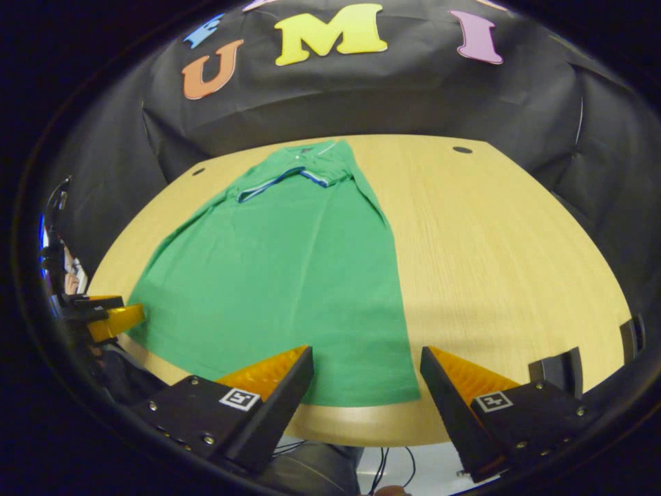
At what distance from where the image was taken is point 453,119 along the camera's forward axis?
0.523 metres

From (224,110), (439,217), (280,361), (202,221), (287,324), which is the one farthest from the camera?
(224,110)

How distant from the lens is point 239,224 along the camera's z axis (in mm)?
329

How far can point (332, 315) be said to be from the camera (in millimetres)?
193

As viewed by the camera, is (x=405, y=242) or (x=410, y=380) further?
(x=405, y=242)

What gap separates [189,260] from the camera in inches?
11.35

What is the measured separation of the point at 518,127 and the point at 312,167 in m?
0.728

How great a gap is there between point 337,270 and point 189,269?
8.58 inches

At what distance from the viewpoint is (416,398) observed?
0.399ft

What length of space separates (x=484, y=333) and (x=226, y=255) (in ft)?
1.036

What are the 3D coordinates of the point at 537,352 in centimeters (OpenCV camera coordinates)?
(18.2, 11.0, 11.1)

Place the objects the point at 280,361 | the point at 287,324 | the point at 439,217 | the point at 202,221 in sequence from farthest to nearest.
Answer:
1. the point at 202,221
2. the point at 439,217
3. the point at 287,324
4. the point at 280,361

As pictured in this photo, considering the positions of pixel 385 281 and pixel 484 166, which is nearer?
pixel 385 281

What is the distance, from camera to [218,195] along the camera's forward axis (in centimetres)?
40.5

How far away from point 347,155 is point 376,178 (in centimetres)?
14.6

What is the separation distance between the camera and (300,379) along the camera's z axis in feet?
0.377

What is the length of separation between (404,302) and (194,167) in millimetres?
949

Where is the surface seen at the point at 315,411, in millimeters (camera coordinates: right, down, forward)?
(-19, 142, 127)

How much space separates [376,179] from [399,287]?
253 mm

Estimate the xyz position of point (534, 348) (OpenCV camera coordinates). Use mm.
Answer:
(181, 106, 116)

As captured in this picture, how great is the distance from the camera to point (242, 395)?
72 millimetres

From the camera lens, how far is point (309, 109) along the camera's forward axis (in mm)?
593

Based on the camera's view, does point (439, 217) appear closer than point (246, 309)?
No
